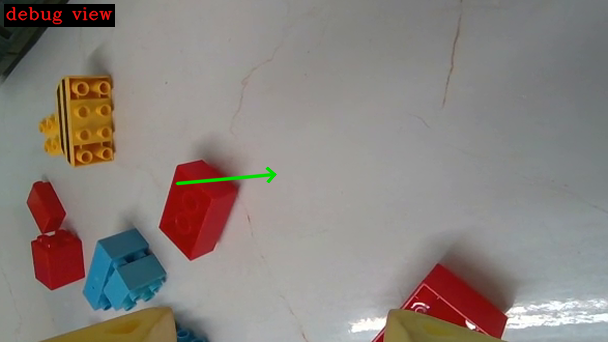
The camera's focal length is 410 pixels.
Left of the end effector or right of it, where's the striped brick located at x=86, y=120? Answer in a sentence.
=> Relative to the gripper, the striped brick located at x=86, y=120 is on the left.
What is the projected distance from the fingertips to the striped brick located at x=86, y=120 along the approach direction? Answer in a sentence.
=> The approach depth from the fingertips to the striped brick located at x=86, y=120 is about 0.203 m.
